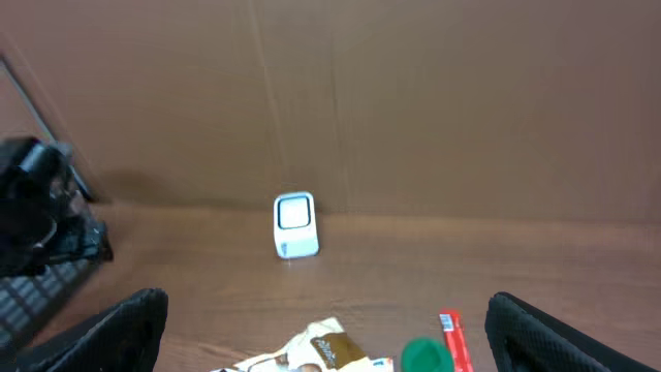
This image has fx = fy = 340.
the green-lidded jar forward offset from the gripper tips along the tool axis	22.8 centimetres
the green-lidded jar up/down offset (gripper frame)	Down by 30.8 centimetres
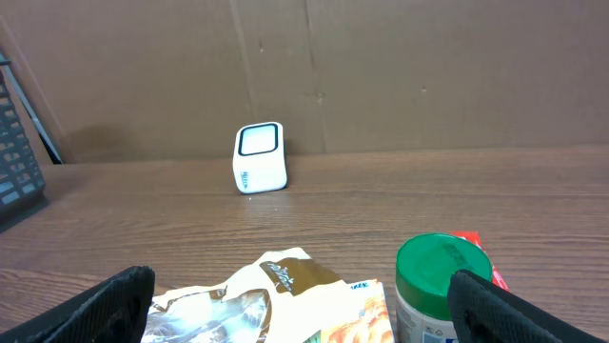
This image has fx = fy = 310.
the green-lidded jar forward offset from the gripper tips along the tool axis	10.9 centimetres
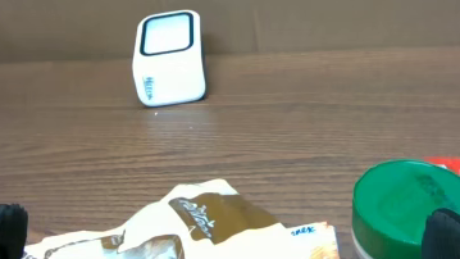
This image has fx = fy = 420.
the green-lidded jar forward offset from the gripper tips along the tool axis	11.0 centimetres
